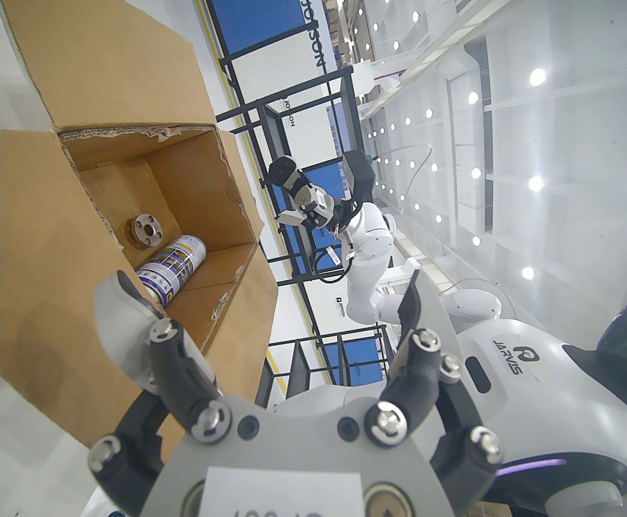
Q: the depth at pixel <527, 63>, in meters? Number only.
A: 2.966
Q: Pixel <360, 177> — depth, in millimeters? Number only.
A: 332
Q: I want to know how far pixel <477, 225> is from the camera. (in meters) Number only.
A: 4.492
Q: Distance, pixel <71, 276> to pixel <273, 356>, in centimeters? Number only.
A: 266.7
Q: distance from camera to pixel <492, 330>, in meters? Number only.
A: 0.414
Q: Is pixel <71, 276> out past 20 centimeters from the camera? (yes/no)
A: no
